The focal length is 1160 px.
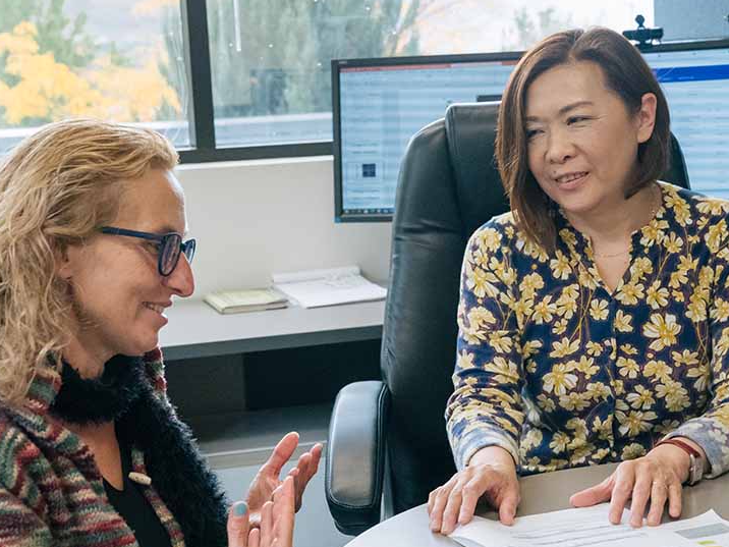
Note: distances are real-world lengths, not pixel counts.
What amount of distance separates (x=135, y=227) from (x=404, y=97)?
1.50 meters

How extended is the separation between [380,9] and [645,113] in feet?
4.75

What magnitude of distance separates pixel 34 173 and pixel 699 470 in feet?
2.69

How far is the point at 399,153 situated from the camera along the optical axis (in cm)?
265

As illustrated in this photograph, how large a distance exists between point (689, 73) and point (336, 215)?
2.74 feet

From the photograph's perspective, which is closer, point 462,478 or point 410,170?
point 462,478

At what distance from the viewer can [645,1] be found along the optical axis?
3.24 metres

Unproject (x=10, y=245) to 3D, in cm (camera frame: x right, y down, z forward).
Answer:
(-34, -3, 113)

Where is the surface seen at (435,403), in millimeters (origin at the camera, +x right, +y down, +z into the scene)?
(114, 210, 1863)

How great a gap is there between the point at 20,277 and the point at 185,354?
41.1 inches

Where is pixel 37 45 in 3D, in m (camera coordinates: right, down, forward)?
(-0.78, -0.54, 2.80)

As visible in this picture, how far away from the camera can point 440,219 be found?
73.5 inches

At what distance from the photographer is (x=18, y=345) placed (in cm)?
109

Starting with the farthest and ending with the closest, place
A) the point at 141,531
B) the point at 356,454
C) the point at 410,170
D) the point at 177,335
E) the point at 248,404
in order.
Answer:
the point at 248,404
the point at 177,335
the point at 410,170
the point at 356,454
the point at 141,531

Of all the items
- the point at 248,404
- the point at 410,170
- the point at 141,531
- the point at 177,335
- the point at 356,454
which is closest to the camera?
the point at 141,531

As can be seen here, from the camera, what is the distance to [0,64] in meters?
2.78

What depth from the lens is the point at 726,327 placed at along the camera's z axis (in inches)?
62.8

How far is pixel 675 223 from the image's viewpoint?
1.67 meters

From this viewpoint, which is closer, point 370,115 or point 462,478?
point 462,478

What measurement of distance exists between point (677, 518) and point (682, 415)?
0.41 m

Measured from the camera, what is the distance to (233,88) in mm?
2914

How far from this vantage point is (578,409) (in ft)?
5.39

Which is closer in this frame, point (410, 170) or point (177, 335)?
point (410, 170)
